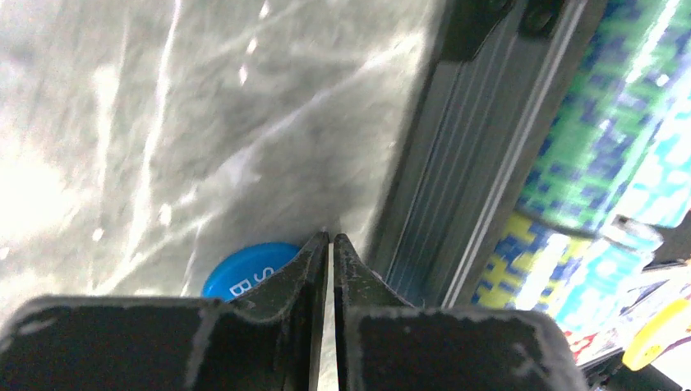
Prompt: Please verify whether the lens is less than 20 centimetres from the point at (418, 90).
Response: Yes.

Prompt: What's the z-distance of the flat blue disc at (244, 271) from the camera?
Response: About 13.3 centimetres.

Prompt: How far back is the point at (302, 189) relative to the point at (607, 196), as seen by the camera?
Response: About 3.1 centimetres.

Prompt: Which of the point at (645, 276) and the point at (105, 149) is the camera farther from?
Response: The point at (645, 276).

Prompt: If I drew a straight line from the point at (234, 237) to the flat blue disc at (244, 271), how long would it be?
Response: About 1.3 centimetres.

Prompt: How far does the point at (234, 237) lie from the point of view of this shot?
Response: About 13.3 centimetres.

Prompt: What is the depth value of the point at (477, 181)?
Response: About 11.1 centimetres.

